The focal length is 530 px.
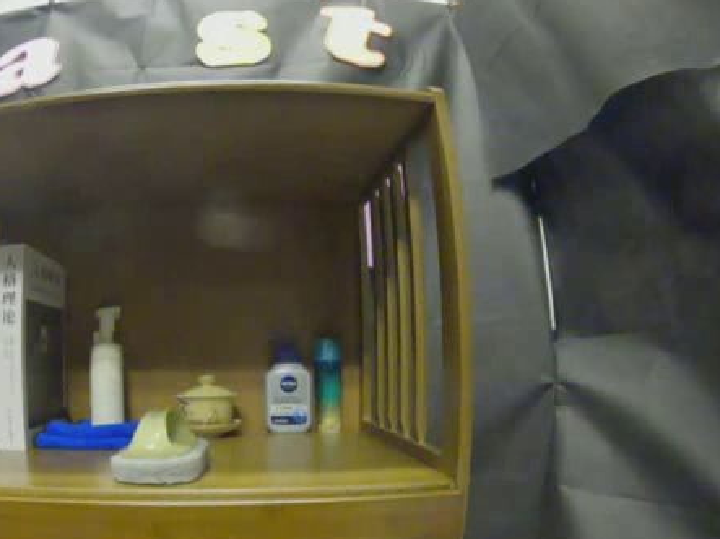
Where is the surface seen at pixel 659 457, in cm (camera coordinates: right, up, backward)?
(54.5, -32.5, -78.3)

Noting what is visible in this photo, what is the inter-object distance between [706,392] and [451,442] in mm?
631

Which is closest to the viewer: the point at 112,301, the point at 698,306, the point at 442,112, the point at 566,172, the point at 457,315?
the point at 457,315

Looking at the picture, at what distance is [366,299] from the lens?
2.466ft

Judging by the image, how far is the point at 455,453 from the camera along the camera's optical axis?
39.5cm

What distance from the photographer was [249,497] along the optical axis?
35.0 centimetres

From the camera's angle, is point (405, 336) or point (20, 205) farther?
point (20, 205)

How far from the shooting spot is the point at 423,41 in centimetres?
134.1

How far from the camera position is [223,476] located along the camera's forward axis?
403mm

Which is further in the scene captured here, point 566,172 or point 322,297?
point 566,172

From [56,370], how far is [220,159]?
0.387 metres

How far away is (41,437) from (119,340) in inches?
8.82

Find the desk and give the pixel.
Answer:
(337, 465)

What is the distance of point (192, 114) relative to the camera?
0.484 metres

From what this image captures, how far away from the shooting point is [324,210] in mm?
813

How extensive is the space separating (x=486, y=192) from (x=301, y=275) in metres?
0.596

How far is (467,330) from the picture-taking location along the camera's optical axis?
413 millimetres

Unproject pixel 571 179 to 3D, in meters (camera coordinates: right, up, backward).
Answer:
(0.471, 0.258, -1.125)
